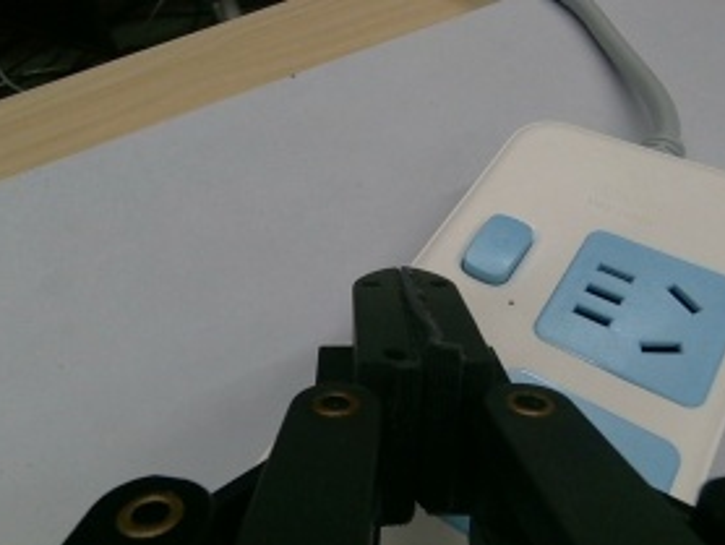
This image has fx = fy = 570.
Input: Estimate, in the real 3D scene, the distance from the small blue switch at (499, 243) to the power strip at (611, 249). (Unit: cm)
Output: about 2.5 centimetres
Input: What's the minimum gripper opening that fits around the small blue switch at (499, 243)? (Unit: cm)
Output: about 1.2 centimetres
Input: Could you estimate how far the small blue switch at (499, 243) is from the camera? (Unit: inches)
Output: about 5.1 inches
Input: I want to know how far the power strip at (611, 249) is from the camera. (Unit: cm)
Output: about 12.6 centimetres
